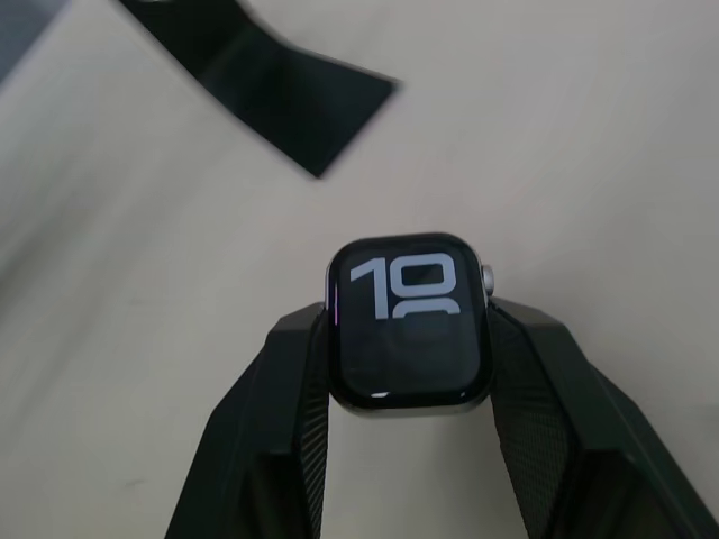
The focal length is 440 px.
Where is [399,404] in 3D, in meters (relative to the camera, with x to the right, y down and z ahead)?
(0.008, 0.027, 0.085)

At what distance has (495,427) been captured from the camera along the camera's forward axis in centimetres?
9.6

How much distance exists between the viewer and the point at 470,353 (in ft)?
0.284

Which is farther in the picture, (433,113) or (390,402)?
(433,113)

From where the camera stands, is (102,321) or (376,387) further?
(102,321)

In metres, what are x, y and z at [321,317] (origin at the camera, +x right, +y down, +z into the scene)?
(-0.008, 0.011, 0.094)

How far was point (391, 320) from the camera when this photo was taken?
93mm

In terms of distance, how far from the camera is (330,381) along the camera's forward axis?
0.089m

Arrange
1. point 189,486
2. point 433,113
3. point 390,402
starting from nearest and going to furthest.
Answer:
1. point 189,486
2. point 390,402
3. point 433,113

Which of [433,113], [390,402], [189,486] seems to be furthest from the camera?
[433,113]

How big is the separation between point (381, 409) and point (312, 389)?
1.9 centimetres

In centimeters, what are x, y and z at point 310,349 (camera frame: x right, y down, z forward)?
(-0.9, 1.5, 8.0)

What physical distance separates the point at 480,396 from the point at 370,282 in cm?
3.3

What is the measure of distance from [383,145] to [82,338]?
0.556ft

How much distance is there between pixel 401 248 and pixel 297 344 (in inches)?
1.34

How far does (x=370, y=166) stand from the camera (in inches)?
6.89

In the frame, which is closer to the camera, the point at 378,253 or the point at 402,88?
the point at 378,253

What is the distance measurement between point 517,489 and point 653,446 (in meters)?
0.027

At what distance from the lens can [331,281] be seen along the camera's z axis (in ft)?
0.325

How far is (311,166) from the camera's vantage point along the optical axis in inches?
7.47

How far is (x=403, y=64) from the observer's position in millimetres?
195

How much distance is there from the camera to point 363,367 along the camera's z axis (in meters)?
0.089
